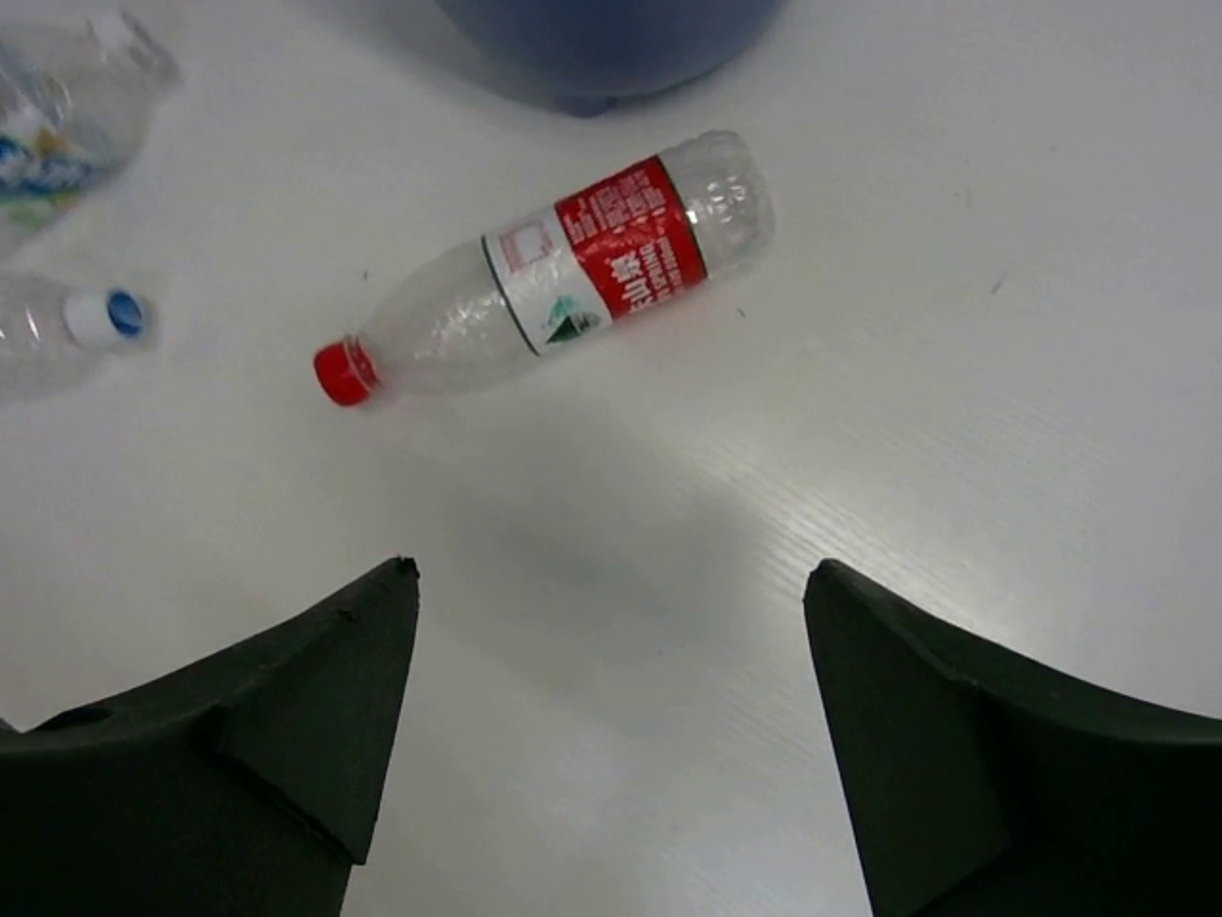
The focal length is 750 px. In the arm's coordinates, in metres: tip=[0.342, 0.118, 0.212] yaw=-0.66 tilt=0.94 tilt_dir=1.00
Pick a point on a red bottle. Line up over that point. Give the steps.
Red bottle: pixel (573, 268)
Spot straight below the gripper: (666, 548)
Offset right in the image ≈ -0.038 m
Offset up in the image ≈ 0.124 m
Image right, in the arm's axes = (cos(yaw), sin(yaw)) = (cos(-0.66), sin(-0.66)) = (0.790, -0.613)
Image up, in the arm's axes = (-sin(yaw), cos(yaw)) = (0.613, 0.790)
Move = offset right × image right + offset up × image up = -0.038 × (0.790, -0.613) + 0.124 × (0.613, 0.790) = (0.046, 0.121) m
New position = tip + move = (0.342, 0.118) + (0.046, 0.121) = (0.388, 0.239) m
Length of the move = √(0.046² + 0.121²) = 0.129 m
Lined up to begin with (within 0.02 m)? 0.129 ≥ 0.02, so no
